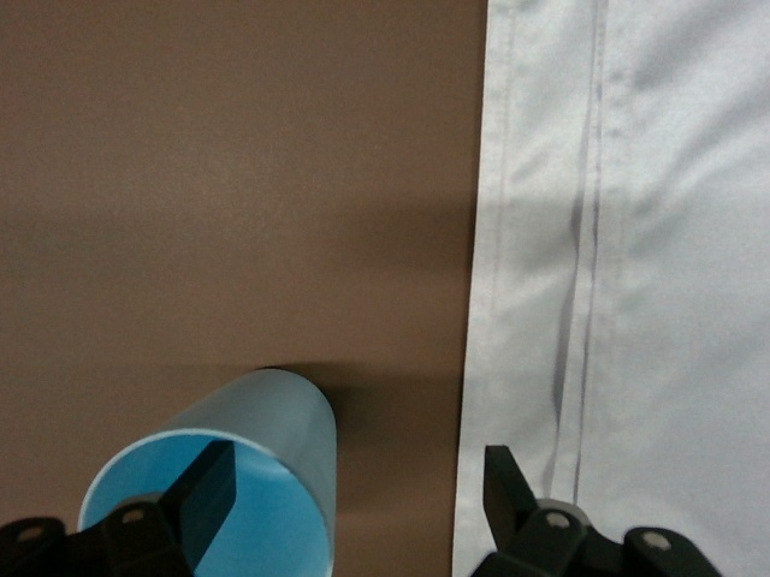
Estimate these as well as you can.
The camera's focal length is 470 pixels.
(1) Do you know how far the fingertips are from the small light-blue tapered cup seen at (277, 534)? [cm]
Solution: Approximately 5.5 centimeters.
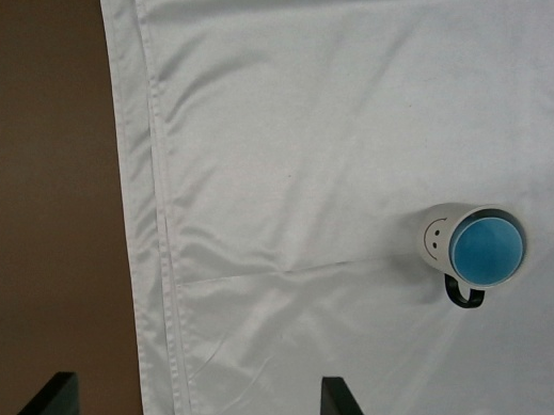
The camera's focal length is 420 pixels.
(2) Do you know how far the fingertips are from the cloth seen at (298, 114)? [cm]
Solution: Approximately 42.0 centimeters.
